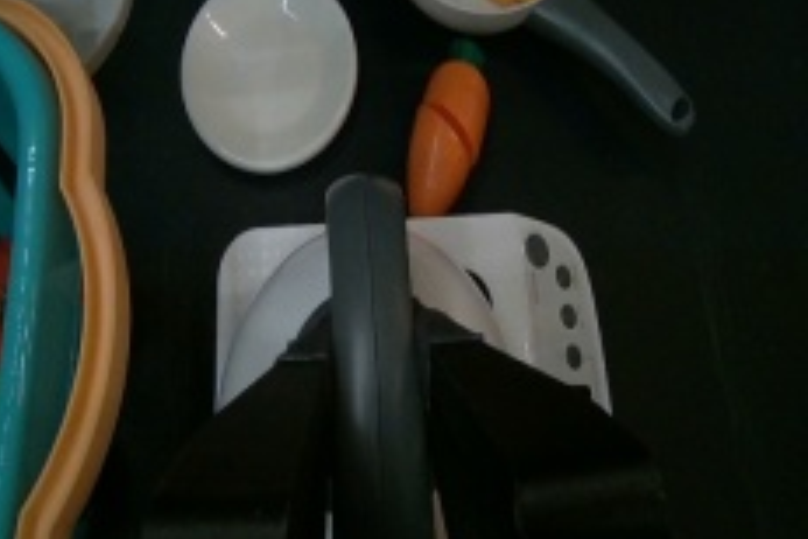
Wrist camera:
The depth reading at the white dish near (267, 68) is 30.9 centimeters.
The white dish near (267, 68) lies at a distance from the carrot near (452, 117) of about 10.8 centimeters.
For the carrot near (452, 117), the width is 3.1 centimeters.
